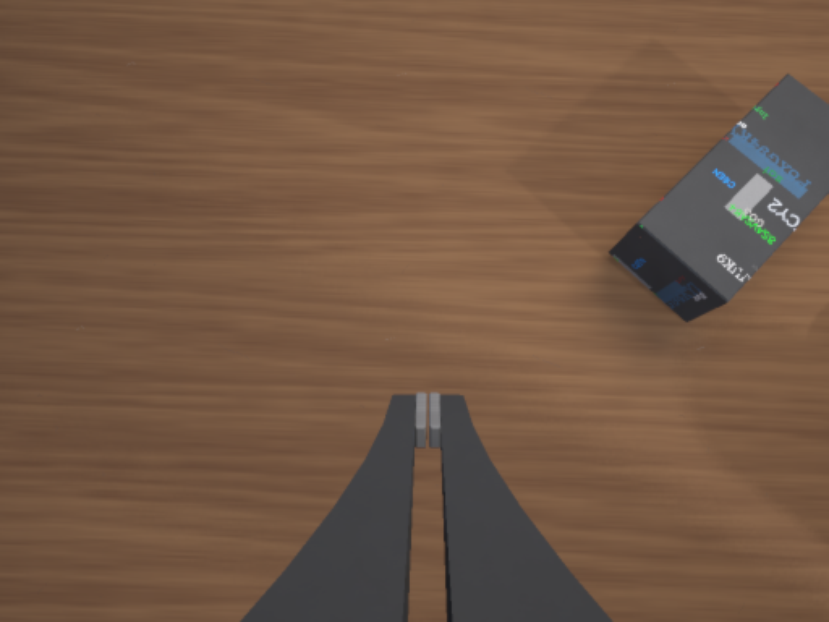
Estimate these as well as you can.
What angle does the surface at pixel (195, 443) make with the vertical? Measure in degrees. 90°
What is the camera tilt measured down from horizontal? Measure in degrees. 75°
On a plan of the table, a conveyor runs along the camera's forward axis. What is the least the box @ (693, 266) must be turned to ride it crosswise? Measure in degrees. 44°
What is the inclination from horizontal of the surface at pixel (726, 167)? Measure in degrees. 0°
